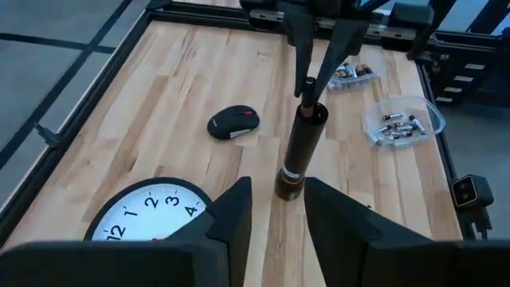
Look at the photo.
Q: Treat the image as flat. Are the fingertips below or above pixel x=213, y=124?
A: below
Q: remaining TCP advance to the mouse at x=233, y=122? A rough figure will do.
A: 41 centimeters
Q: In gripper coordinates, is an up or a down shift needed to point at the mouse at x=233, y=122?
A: down
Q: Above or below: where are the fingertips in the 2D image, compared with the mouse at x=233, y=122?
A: below
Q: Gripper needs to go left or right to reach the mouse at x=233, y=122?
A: left
